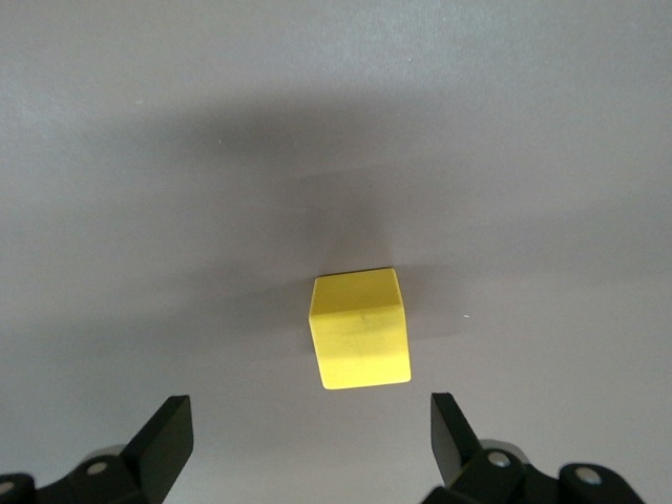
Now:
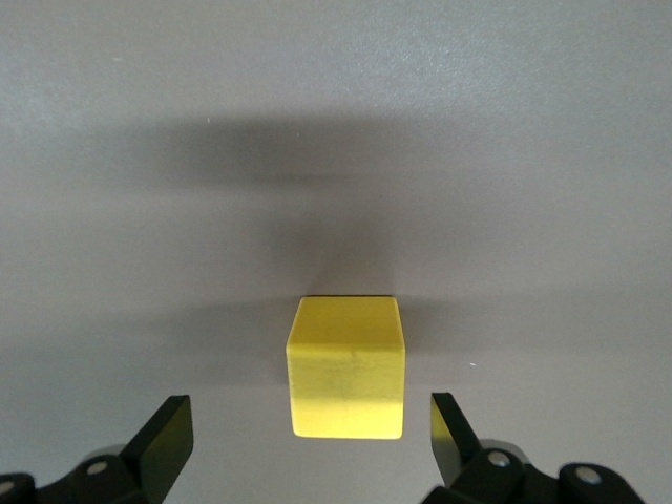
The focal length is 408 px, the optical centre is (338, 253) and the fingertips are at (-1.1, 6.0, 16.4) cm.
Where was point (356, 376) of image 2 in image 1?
[368, 335]
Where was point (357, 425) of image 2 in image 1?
[373, 375]
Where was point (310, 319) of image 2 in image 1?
[324, 295]
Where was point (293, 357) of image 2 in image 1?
[315, 326]
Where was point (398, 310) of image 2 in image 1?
[397, 278]
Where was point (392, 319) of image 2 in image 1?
[392, 287]
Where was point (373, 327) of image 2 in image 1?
[377, 294]
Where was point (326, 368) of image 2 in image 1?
[342, 331]
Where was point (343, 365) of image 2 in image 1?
[356, 328]
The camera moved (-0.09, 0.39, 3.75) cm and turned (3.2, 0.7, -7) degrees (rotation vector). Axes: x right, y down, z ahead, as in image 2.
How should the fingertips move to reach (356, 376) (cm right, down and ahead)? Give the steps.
Same point in image 1: (368, 335)
Lens distortion: small, but the point shifts too little to triangulate reliably
Depth by eye ≈ 16.5 cm
Right of the camera = (x − centre x) × depth ÷ focal length = (356 − 338) × 16.5 ÷ 408 = 0.7 cm
Down from the camera = (y − centre y) × depth ÷ focal length = (376 − 253) × 16.5 ÷ 408 = 5.0 cm
Offset = (right, down, depth) − fingertips = (0.7, 5.0, 16.5) − (-1.1, 6.0, 16.4) = (1.8, -1.0, 0.1) cm
If I closed now, would that point be between the fingertips? yes
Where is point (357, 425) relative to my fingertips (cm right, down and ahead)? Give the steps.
Same point in image 1: (373, 375)
Lens distortion: small
With the camera's turn undone = (373, 375) rotated by (-3.2, -0.7, 7) degrees = (352, 403)
Parallax in y = 403 − 425 = -22 px
Pixels from centre = 403 − 253 = 150 px
Depth = (focal length × move down − pixels from centre × move ahead) ÷ parallax = (408 × 0.39 − 150 × 3.75) ÷ (-22) = (159.12 − 562.5) ÷ (-22) = -403.38 ÷ (-22) = 18.3 cm
Right of the camera = (x − centre x) × depth ÷ focal length = (357 − 338) × 18.3 ÷ 408 = 0.9 cm
Down from the camera = (y − centre y) × depth ÷ focal length = (425 − 253) × 18.3 ÷ 408 = 7.7 cm
Offset = (right, down, depth) − fingertips = (0.9, 7.7, 18.3) − (-1.1, 6.0, 16.4) = (2.0, 1.7, 1.9) cm
If I closed now, would that point be between the fingertips? no
